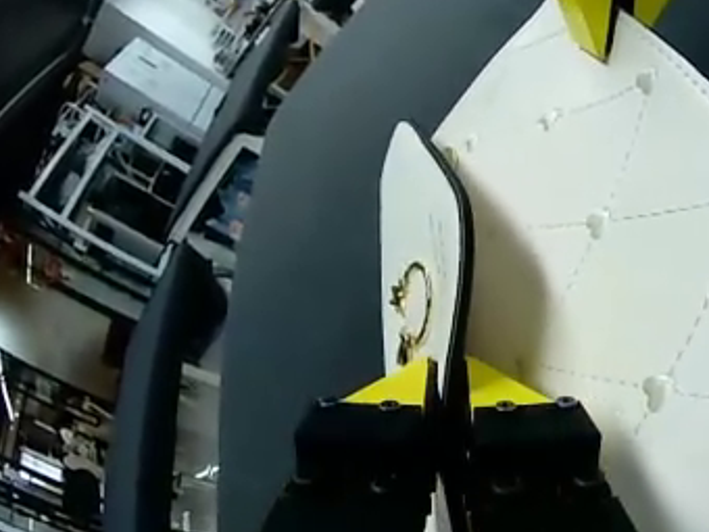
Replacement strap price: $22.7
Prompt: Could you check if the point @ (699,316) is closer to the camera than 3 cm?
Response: No

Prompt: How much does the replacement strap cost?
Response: $22.7

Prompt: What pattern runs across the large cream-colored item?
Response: Dashed stitch-like lines with small heart-like studs

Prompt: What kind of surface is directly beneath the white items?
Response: A plain dark grey surface

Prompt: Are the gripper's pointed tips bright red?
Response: No, the gripper's pointed tips are yellow.

